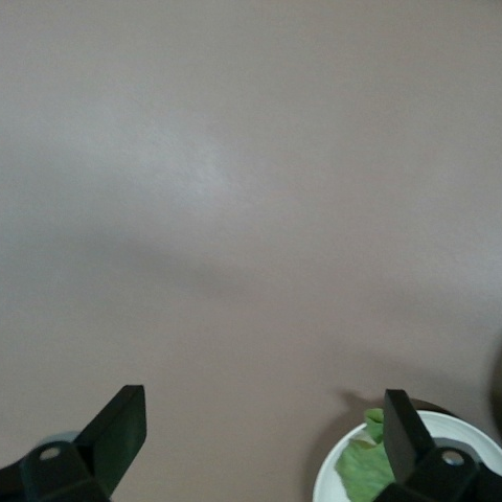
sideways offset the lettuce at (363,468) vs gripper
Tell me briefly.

From here, 80 millimetres right.

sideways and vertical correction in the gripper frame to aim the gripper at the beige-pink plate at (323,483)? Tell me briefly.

Move 42 millimetres right and 181 millimetres down.

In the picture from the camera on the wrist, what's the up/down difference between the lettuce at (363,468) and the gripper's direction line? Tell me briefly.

Shift 162 millimetres down to line up.

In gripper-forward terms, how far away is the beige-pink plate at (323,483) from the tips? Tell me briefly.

Around 215 millimetres forward.

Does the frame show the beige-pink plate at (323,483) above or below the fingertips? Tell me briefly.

In the frame, the beige-pink plate at (323,483) is below the fingertips.

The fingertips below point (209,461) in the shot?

No.

